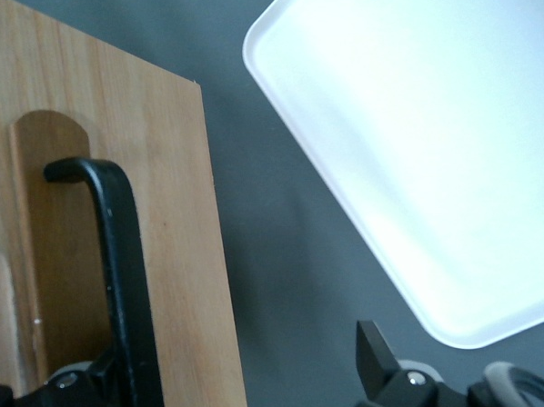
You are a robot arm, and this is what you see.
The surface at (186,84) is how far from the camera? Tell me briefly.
About 23 centimetres.

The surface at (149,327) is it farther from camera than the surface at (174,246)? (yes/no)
No.

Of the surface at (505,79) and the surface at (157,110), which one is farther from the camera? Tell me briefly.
Farther: the surface at (505,79)

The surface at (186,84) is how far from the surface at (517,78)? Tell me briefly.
Around 26 centimetres, point to point.

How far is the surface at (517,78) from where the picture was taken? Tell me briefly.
28 centimetres.

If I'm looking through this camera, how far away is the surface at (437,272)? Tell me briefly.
32 centimetres.

